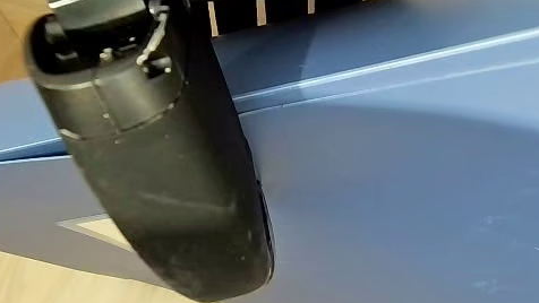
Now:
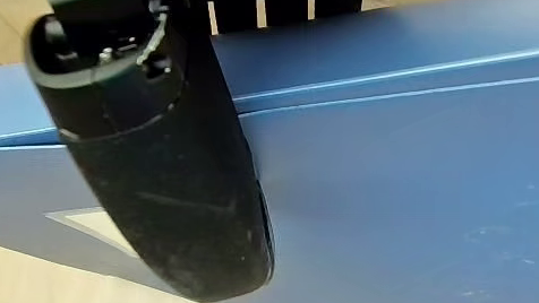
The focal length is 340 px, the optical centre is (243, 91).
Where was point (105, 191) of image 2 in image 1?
on the gripper
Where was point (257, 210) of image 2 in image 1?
on the gripper
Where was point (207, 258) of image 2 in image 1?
on the gripper
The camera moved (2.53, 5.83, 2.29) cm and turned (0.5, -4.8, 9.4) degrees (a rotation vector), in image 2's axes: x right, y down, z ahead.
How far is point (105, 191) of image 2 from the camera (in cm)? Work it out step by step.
In image 1: it moves with the camera, so can't triangulate
Depth by eye ≈ 7.6 cm
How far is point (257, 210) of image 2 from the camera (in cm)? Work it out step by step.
In image 1: it moves with the camera, so can't triangulate
Depth by eye ≈ 9.3 cm
